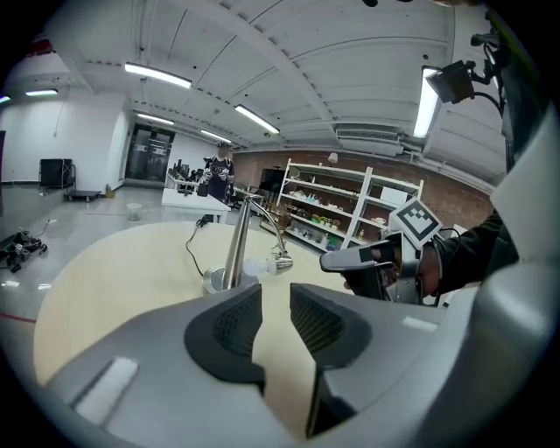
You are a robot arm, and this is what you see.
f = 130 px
Say the depth of the lamp at 241,255. Report lengths in m. No need to be exact. Return JSON.
Answer:
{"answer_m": 0.3}
